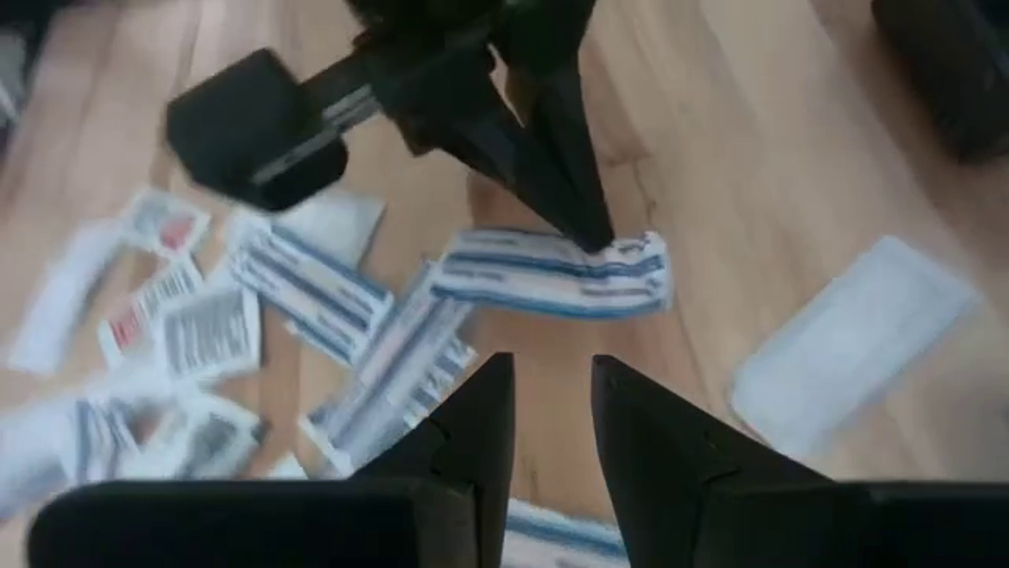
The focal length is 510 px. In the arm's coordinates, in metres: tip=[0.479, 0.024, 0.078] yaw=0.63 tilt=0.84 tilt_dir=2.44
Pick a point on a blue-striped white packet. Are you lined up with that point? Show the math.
Blue-striped white packet: at (513, 269)
Going straight down, the gripper lands at: (600, 438)
Offset right in the image ≈ -0.024 m
Offset up in the image ≈ 0.056 m
Image right, in the arm's axes = (cos(yaw), sin(yaw)) = (cos(0.63), sin(0.63)) = (0.808, 0.589)
Image up, in the arm's axes = (-sin(yaw), cos(yaw)) = (-0.589, 0.808)
Move = offset right × image right + offset up × image up = -0.024 × (0.808, 0.589) + 0.056 × (-0.589, 0.808) = (-0.052, 0.031) m
Goal = tip + move = (0.479, 0.024) + (-0.052, 0.031) = (0.427, 0.055) m
Length of the move = √((-0.052)² + 0.031²) = 0.061 m
Lined up (within 0.02 m)? 0.061 ≥ 0.02, so no
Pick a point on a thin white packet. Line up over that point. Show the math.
Thin white packet: at (40, 346)
Going straight down, the gripper lands at: (600, 438)
Offset right in the image ≈ -0.287 m
Offset up in the image ≈ 0.057 m
Image right, in the arm's axes = (cos(yaw), sin(yaw)) = (cos(0.63), sin(0.63)) = (0.808, 0.589)
Image up, in the arm's axes = (-sin(yaw), cos(yaw)) = (-0.589, 0.808)
Move = offset right × image right + offset up × image up = -0.287 × (0.808, 0.589) + 0.057 × (-0.589, 0.808) = (-0.265, -0.123) m
Goal = tip + move = (0.479, 0.024) + (-0.265, -0.123) = (0.214, -0.099) m
Length of the move = √((-0.265)² + (-0.123)²) = 0.292 m
Already lined up (within 0.02 m)? 0.292 ≥ 0.02, so no
